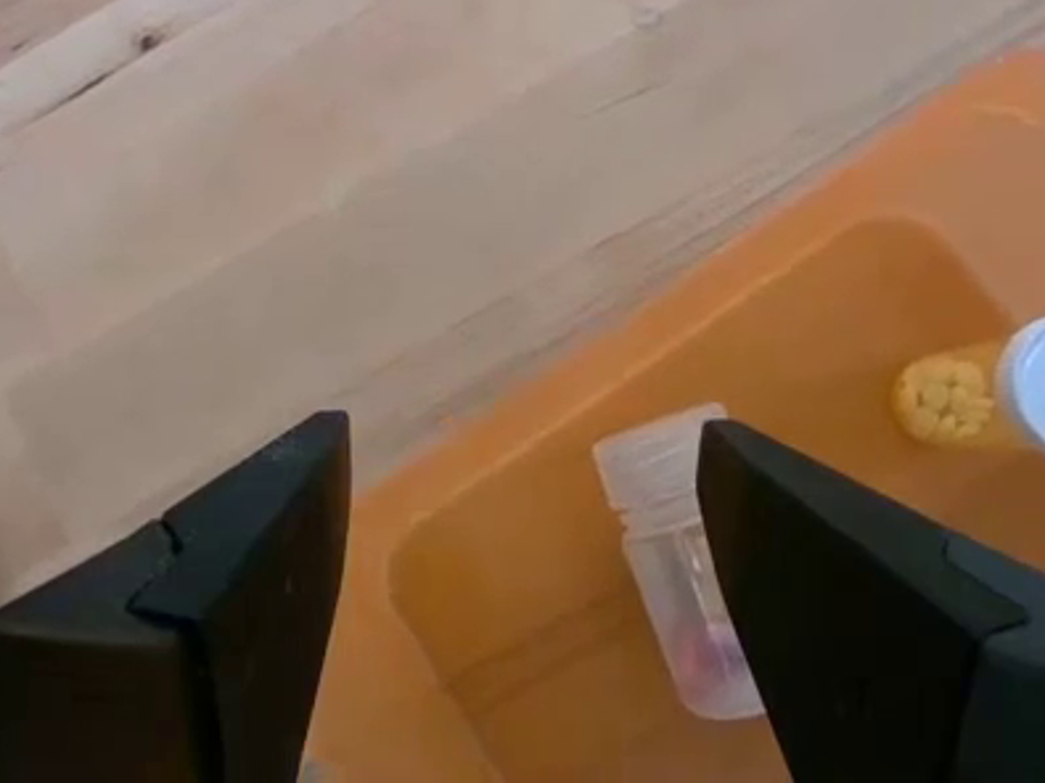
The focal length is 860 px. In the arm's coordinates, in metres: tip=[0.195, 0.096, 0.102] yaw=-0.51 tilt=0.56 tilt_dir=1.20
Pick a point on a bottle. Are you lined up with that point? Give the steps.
Bottle: pixel (644, 456)
Where the gripper would land: (537, 480)
Error right in the image ≈ 0.023 m
Error up in the image ≈ 0.005 m
Image right, in the arm's axes = (cos(yaw), sin(yaw)) = (cos(-0.51), sin(-0.51)) = (0.873, -0.488)
Image up, in the arm's axes = (-sin(yaw), cos(yaw)) = (0.488, 0.873)
Move = error right · image right + error up · image up = 0.023 · (0.873, -0.488) + 0.005 · (0.488, 0.873) = (0.023, -0.007) m
Goal = tip + move = (0.195, 0.096) + (0.023, -0.007) = (0.218, 0.089) m
Length of the move = √(0.023² + (-0.007)²) = 0.024 m
Lined up (within 0.02 m)? 0.024 ≥ 0.02, so no
